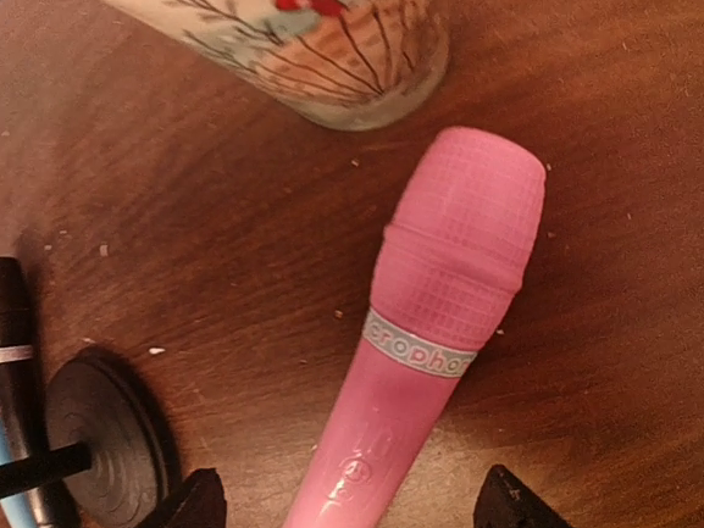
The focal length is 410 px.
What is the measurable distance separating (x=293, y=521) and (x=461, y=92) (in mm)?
181

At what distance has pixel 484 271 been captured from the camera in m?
0.108

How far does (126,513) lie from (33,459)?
60 mm

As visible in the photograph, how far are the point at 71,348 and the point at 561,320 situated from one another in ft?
0.877

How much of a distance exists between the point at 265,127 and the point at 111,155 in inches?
4.24

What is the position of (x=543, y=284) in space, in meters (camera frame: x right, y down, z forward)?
(0.070, 0.007, 0.140)

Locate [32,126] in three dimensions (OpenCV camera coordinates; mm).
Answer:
(-255, -112, 249)

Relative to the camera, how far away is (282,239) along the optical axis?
17.2 cm

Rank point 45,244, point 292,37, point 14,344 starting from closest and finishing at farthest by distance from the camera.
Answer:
point 292,37, point 14,344, point 45,244

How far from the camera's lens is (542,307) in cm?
13.9

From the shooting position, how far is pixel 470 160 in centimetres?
11.1

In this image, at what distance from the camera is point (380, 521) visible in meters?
0.152

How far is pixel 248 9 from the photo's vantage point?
0.234 ft

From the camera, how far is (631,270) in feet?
0.424

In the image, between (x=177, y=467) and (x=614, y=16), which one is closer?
(x=614, y=16)

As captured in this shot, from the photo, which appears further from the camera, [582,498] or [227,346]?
[227,346]

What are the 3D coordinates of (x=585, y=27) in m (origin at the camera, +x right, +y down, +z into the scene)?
(0.099, -0.100, 0.136)

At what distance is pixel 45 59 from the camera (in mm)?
254

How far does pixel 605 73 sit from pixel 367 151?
0.106 metres

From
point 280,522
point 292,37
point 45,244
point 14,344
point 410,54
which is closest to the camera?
point 292,37

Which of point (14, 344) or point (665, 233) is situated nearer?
point (665, 233)

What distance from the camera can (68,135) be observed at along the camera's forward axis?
0.749ft

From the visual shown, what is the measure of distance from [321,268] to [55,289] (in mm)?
191
